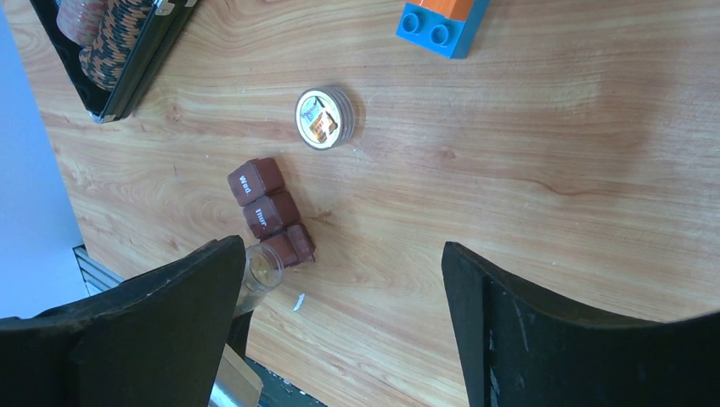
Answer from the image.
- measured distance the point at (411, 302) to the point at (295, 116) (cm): 14.9
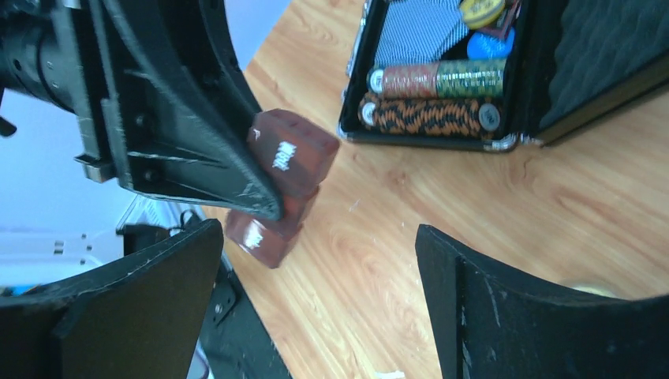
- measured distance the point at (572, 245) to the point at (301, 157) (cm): 27.6
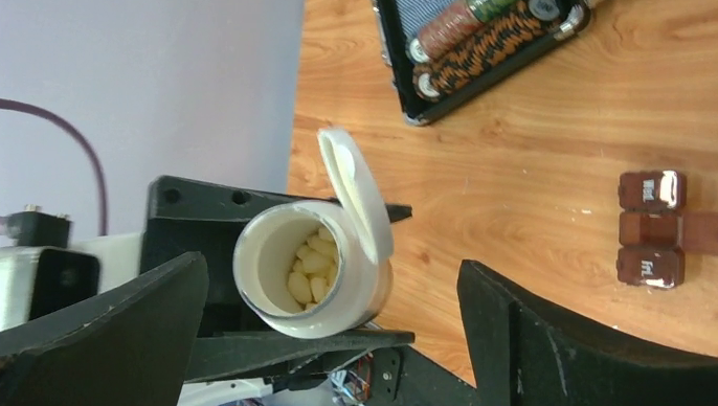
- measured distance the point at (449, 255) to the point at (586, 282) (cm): 15.3
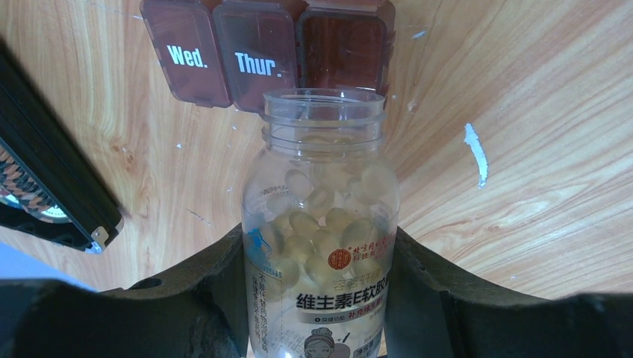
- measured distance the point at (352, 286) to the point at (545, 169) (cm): 9.6
